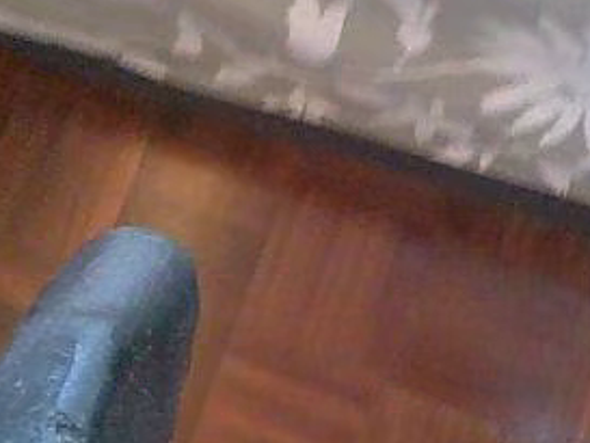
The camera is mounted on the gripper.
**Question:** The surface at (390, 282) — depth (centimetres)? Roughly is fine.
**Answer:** 68 centimetres or so.

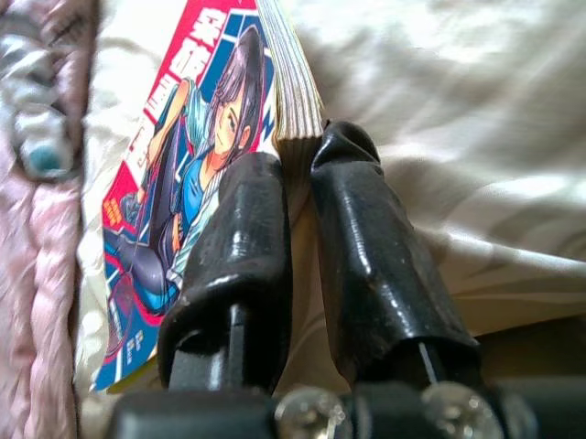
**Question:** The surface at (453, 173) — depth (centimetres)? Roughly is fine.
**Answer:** 11 centimetres or so.

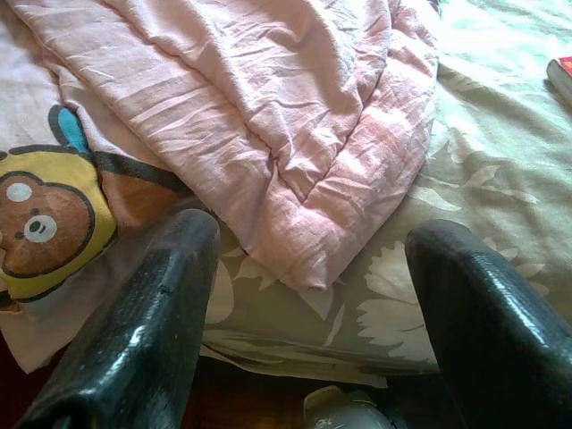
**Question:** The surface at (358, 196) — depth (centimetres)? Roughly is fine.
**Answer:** 21 centimetres or so.

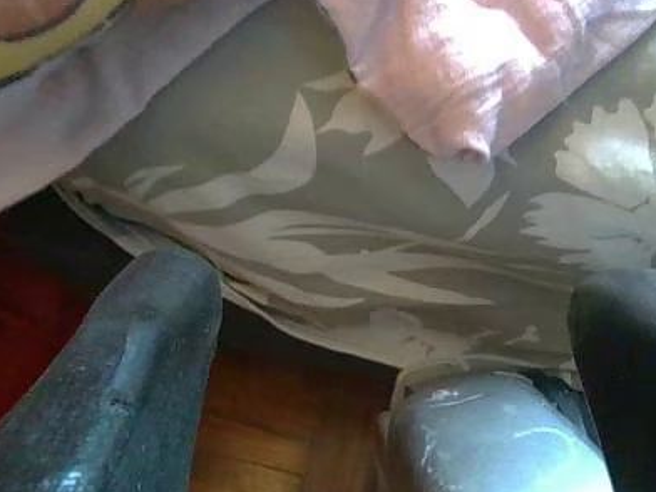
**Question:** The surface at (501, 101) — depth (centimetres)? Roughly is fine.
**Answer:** 21 centimetres or so.

